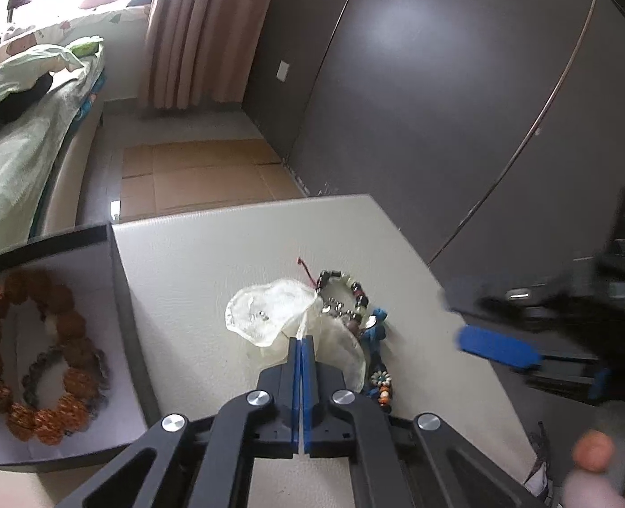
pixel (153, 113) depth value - 121.1 cm
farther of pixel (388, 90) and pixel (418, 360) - Pixel (388, 90)
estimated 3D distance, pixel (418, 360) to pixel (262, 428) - 16.5 cm
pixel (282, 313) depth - 15.1 cm
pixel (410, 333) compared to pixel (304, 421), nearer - Pixel (304, 421)
